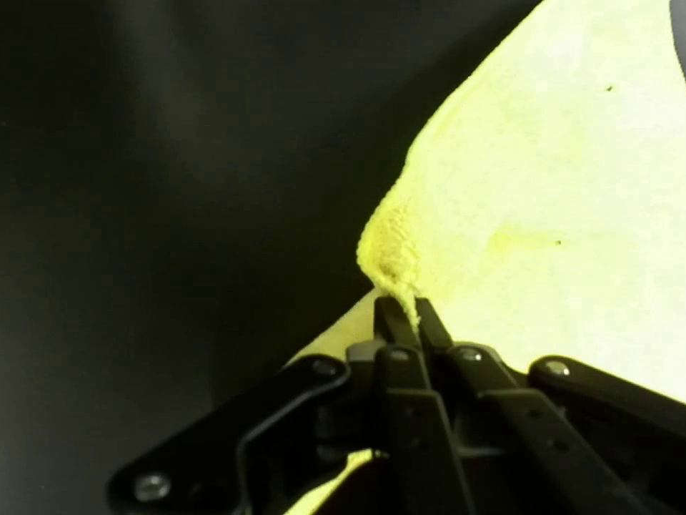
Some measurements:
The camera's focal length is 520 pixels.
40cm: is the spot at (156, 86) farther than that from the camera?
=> No
